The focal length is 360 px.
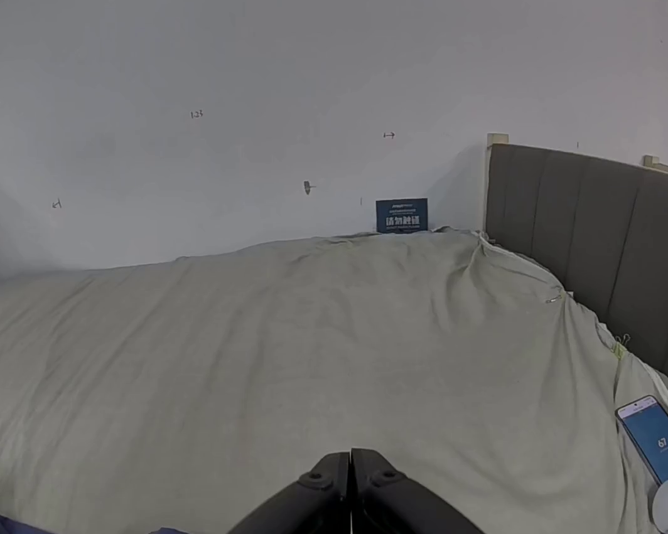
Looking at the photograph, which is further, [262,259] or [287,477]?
[262,259]

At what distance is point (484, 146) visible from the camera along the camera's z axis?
3.626 feet

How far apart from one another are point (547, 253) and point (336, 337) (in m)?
0.518

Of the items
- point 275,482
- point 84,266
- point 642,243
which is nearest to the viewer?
point 275,482

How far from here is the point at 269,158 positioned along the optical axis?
1.110 meters

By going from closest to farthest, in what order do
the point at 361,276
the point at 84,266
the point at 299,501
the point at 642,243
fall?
the point at 299,501 < the point at 642,243 < the point at 361,276 < the point at 84,266

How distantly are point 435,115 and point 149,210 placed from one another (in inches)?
39.89

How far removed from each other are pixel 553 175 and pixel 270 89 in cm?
84.5

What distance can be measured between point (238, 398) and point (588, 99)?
1479 mm

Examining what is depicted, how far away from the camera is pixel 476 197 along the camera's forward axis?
1.168 meters

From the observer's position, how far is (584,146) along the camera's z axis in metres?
1.097

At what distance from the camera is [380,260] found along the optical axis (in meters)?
0.905

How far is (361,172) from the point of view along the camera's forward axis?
1.138 m

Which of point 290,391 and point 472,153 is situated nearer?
point 290,391

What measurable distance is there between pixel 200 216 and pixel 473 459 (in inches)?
43.05

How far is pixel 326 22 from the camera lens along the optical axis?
962 millimetres

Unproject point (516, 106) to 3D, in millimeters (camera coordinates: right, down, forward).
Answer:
(617, -568, 1057)

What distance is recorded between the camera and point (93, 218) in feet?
3.738

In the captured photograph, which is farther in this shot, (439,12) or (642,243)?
(439,12)

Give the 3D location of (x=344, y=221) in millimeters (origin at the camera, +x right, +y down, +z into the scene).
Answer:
(36, -154, 1188)

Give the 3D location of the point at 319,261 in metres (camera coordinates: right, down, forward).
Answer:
(-0.038, -0.015, 0.948)

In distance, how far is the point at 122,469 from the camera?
0.351 metres

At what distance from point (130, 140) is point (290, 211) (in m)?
0.618
